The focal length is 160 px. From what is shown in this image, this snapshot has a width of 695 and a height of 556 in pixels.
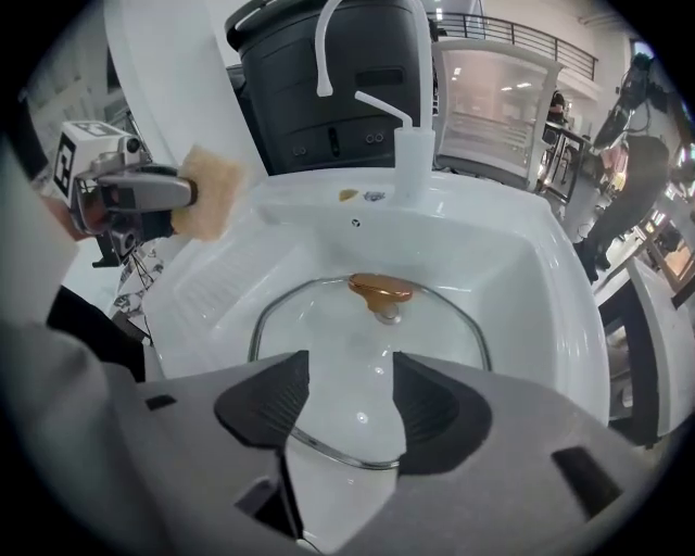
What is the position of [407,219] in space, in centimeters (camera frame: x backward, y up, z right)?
(-24.9, 8.4, 9.0)

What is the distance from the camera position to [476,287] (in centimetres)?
25.7

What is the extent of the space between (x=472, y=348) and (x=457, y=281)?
0.122m

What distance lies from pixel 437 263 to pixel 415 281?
6.4cm

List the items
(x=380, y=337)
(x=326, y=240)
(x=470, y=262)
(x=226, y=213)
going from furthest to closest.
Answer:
(x=326, y=240) → (x=380, y=337) → (x=470, y=262) → (x=226, y=213)

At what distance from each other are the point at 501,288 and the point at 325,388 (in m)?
0.332

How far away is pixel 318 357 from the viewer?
0.276 metres

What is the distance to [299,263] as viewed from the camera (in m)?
0.325

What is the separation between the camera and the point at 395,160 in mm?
206

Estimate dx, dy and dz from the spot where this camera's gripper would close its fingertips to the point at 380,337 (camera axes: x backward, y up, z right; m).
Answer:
(-0.182, -0.069, 0.060)

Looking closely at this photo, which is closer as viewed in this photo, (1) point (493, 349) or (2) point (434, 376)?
(2) point (434, 376)

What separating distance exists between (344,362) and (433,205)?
0.999 feet

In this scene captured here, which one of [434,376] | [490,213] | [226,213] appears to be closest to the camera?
[434,376]

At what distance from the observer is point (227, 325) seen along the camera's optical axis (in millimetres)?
202

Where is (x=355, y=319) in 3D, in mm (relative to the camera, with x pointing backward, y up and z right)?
(-315, -95, 7)

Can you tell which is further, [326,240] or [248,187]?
[248,187]

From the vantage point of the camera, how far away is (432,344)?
0.256m

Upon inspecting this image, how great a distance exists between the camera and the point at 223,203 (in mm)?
119

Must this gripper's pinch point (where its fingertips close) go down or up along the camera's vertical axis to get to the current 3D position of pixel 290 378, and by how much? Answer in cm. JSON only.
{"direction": "down", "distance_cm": 1.9}

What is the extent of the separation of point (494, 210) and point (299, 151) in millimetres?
535

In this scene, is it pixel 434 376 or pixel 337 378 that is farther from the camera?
pixel 337 378

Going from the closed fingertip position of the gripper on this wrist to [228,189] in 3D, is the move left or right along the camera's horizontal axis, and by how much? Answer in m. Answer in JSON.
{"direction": "left", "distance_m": 0.103}

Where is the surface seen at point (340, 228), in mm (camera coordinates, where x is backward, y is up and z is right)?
(-318, 87, -23)

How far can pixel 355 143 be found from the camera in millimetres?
392

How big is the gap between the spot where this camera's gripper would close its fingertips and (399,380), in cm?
4.6

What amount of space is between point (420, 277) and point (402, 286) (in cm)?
15.1

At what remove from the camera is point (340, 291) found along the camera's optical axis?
0.349 metres
